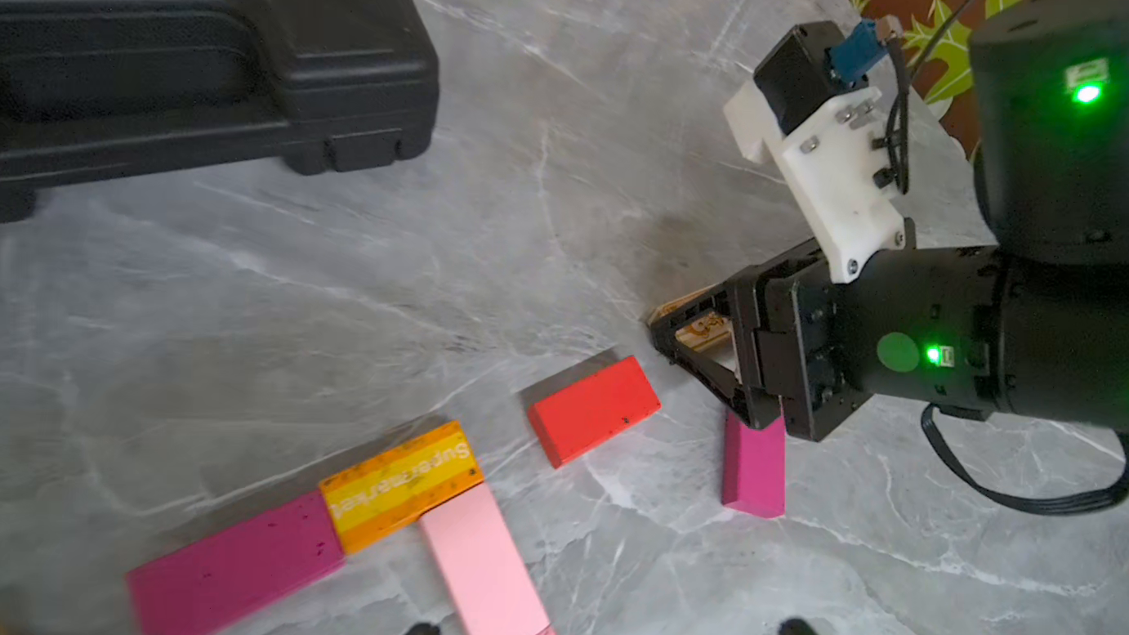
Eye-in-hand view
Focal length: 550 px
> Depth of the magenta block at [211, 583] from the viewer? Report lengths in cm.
Roughly 18.7 cm.
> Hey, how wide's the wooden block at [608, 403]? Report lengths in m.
Maybe 0.029 m.
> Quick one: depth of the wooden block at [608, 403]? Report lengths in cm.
Approximately 26.7 cm.
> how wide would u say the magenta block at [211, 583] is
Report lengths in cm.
The magenta block at [211, 583]: about 2.8 cm.
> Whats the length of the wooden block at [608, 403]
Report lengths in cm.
Best guess, 6.2 cm.
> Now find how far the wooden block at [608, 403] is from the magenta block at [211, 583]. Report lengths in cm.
It comes to 16.5 cm.
